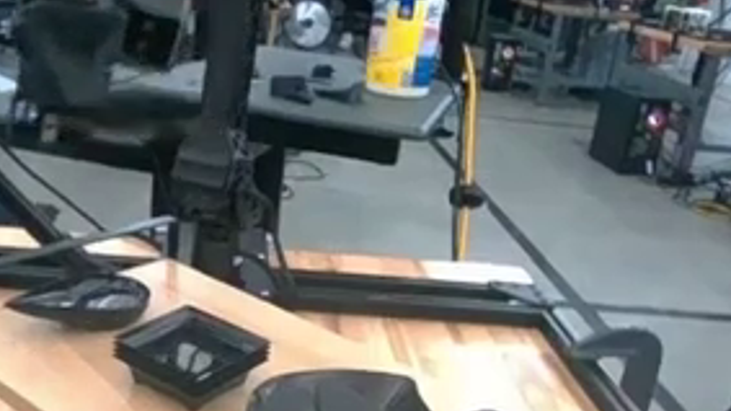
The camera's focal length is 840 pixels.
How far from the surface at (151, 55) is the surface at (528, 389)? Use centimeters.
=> 47.3 centimeters
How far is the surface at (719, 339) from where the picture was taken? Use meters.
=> 3.043 meters from the camera.
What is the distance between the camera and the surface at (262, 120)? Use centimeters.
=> It's roughly 118.8 centimeters from the lens.
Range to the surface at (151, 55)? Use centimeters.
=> Depth: 58.7 centimeters.
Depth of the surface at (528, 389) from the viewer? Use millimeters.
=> I'd say 816 millimeters.
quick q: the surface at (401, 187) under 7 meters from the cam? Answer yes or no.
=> yes
